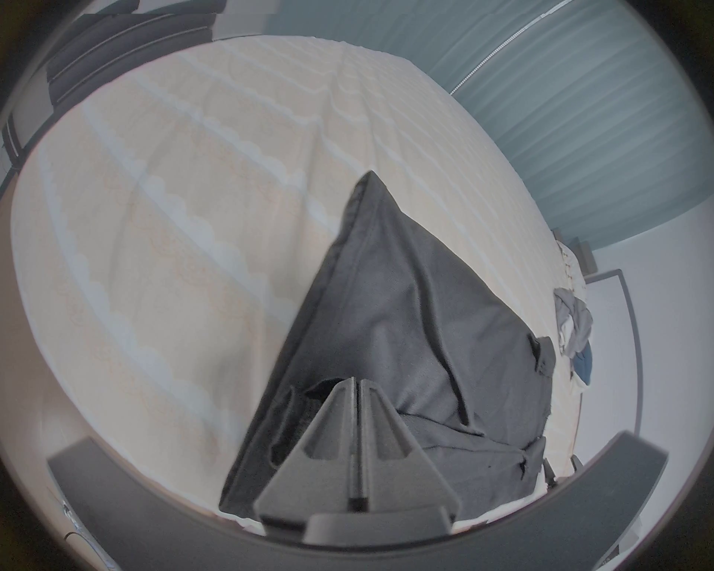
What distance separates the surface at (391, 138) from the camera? 22.0 cm or so.
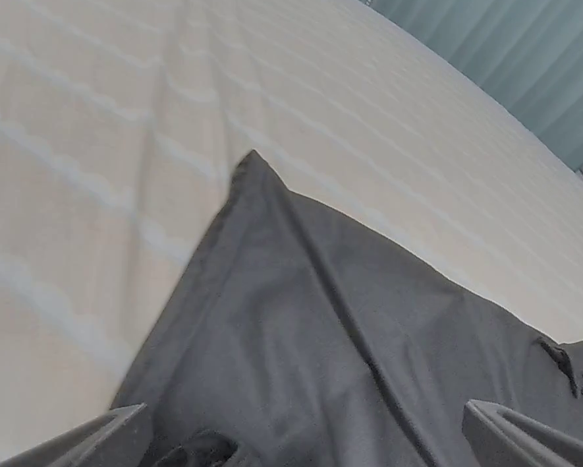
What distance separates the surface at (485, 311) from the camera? 29.8 cm or so.
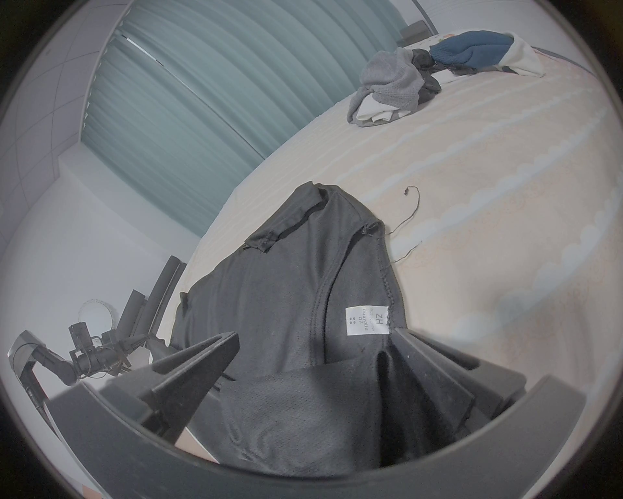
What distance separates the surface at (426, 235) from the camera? 11.2 cm or so.
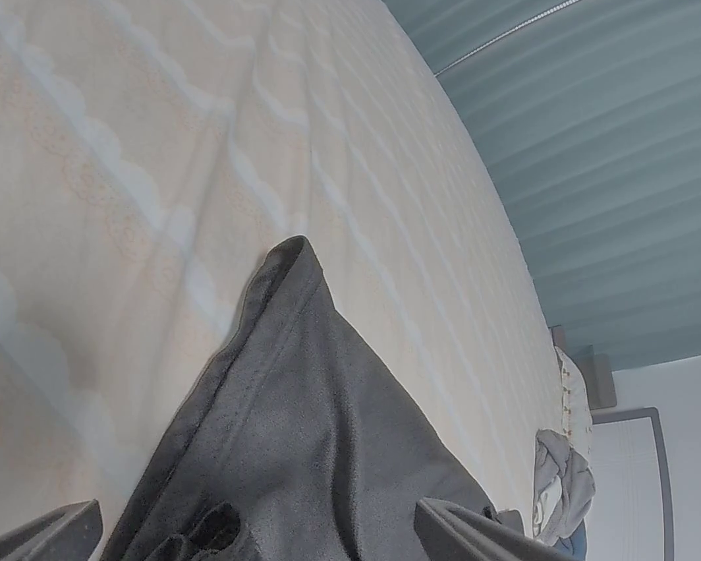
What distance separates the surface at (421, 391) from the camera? 27.9 cm or so.
